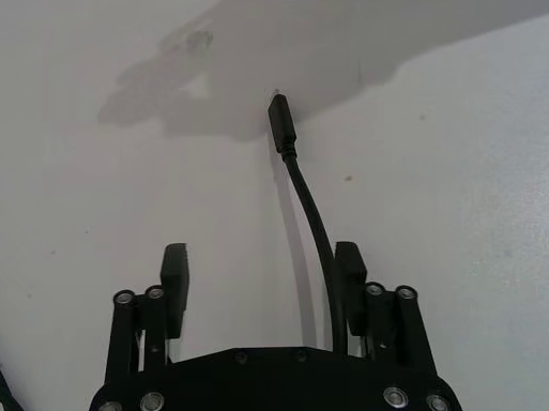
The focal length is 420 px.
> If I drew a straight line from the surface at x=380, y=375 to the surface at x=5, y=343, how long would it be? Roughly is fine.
approx 0.18 meters
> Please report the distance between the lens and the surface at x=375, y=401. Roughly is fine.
0.10 meters, roughly.
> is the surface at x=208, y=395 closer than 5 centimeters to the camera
No.
